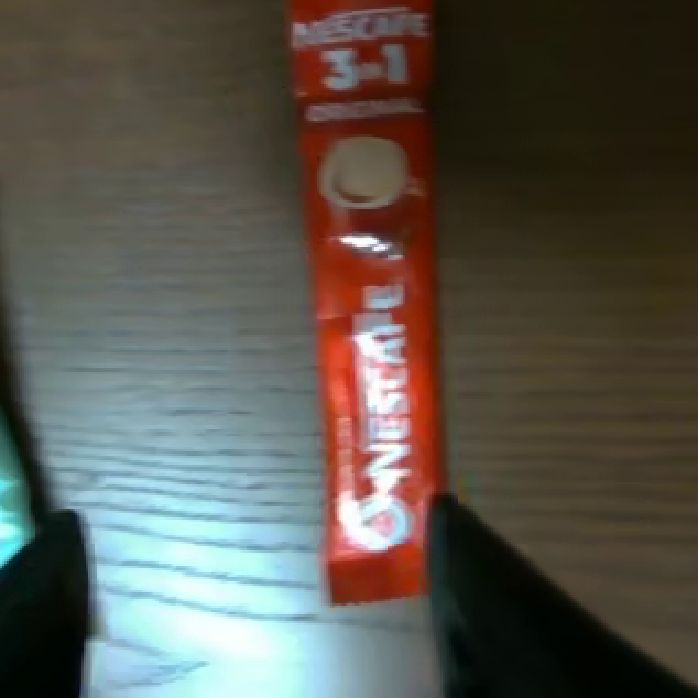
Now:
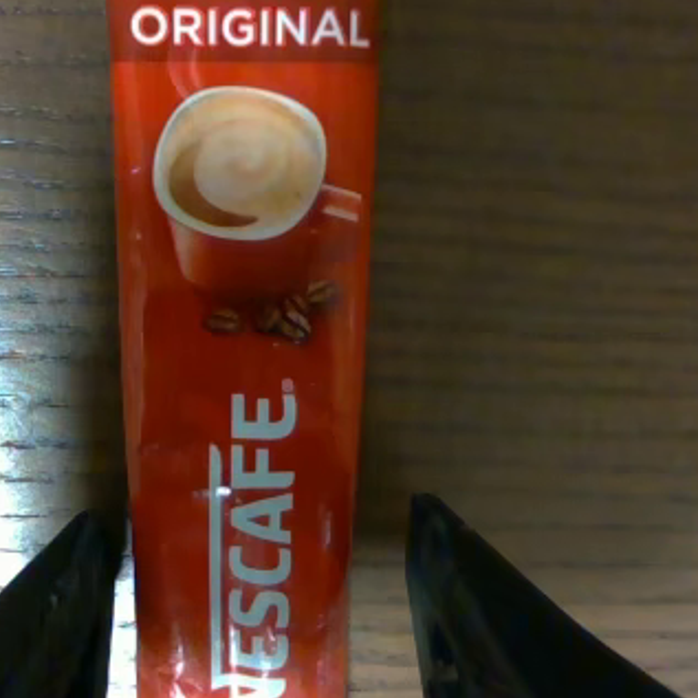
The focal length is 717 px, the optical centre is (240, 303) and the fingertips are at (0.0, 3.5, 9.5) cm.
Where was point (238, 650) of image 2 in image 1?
[377, 428]
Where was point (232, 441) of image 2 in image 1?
[368, 310]
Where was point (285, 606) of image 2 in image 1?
[404, 401]
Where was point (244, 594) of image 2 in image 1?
[380, 393]
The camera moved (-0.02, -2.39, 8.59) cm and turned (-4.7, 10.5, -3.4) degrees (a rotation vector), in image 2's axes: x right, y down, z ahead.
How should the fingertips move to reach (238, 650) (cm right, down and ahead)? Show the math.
Same point in image 1: (377, 428)
Lens distortion: small
Corrected for the turn = (377, 428) rotated by (4.7, -10.5, 3.4) degrees = (238, 370)
Disparity in y = 370 - 650 = -280 px
Pixels from centre = 370 - 303 = 67 px
Depth = (focal length * move down - pixels from centre * move ahead) / disparity = (717 * (-2.39) - 67 * 8.59) / (-280) = (-1713.63 - 575.53) / (-280) = -2289.16 / (-280) = 8.2 cm
Right of the camera = (x - centre x) * depth / focal length = (238 - 240) * 8.2 / 717 = 0.0 cm
Down from the camera = (y - centre y) * depth / focal length = (650 - 303) * 8.2 / 717 = 4.0 cm
Offset = (right, down, depth) - fingertips = (0.0, 4.0, 8.2) - (0.0, 3.5, 9.5) = (0.0, 0.5, -1.3) cm
Is that point where the fingertips would close? yes
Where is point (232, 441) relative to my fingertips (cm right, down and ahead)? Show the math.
Same point in image 1: (368, 310)
Lens distortion: small
Corrected for the turn = (368, 310) rotated by (4.7, -10.5, 3.4) degrees = (237, 255)
Disparity in y = 255 - 441 = -186 px
Pixels from centre = 255 - 303 = -48 px
Depth = (focal length * move down - pixels from centre * move ahead) / disparity = (717 * (-2.39) - (-48) * 8.59) / (-186) = (-1713.63 - (-412.32)) / (-186) = -1301.31 / (-186) = 7.0 cm
Right of the camera = (x - centre x) * depth / focal length = (232 - 240) * 7.0 / 717 = -0.1 cm
Down from the camera = (y - centre y) * depth / focal length = (441 - 303) * 7.0 / 717 = 1.3 cm
Offset = (right, down, depth) - fingertips = (-0.1, 1.3, 7.0) - (0.0, 3.5, 9.5) = (-0.1, -2.2, -2.5) cm
Is that point where the fingertips would close? no
